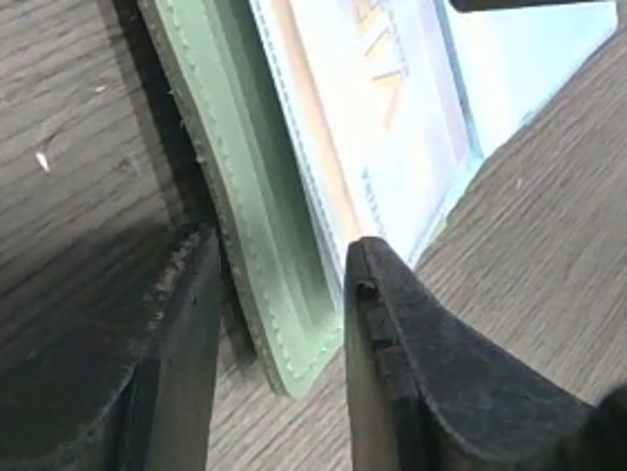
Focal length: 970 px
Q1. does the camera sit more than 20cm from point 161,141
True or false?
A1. false

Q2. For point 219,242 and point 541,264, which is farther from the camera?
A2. point 541,264

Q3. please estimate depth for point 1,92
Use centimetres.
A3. approx. 12.0cm

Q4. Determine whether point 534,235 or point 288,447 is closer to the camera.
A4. point 288,447

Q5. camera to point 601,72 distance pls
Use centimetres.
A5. approx. 27.7cm

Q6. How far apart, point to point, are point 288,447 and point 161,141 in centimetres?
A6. approx. 6.6cm

